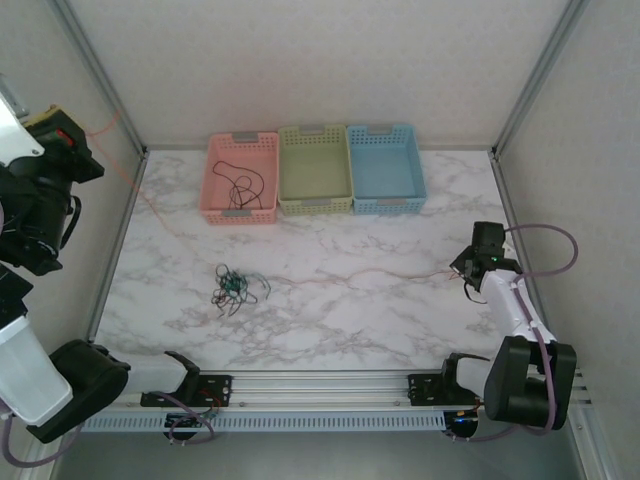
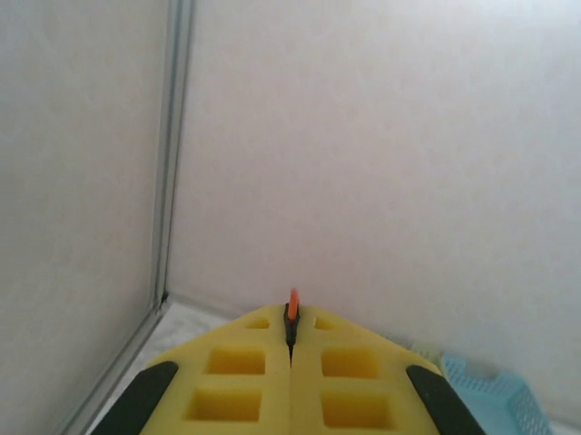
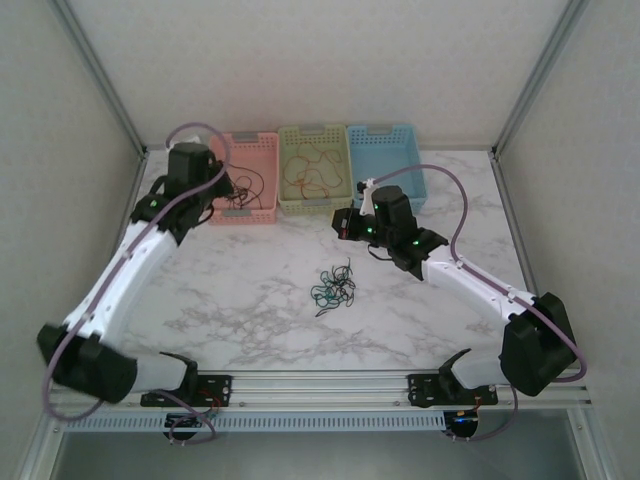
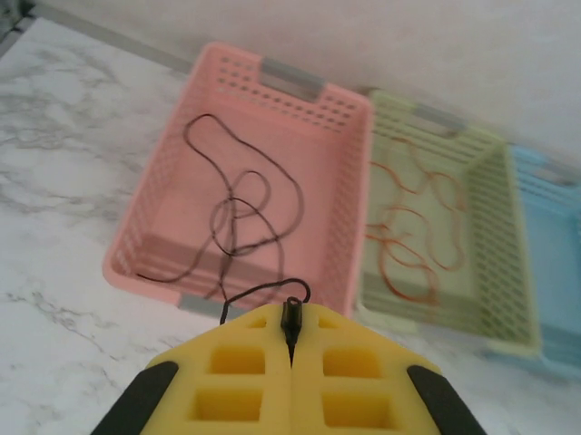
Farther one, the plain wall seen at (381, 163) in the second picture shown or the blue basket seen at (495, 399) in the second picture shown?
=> blue basket
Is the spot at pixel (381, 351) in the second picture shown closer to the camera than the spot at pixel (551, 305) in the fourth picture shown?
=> yes
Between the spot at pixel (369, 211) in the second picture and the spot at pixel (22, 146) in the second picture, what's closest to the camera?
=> spot at pixel (22, 146) in the second picture
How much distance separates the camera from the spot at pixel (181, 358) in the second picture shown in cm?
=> 6.7
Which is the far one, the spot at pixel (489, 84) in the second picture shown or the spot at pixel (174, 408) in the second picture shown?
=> spot at pixel (489, 84) in the second picture shown
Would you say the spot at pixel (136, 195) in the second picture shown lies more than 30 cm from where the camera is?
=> yes
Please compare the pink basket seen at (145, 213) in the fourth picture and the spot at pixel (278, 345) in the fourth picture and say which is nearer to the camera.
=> spot at pixel (278, 345) in the fourth picture
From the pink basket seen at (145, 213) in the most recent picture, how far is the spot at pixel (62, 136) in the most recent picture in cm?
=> 15.3
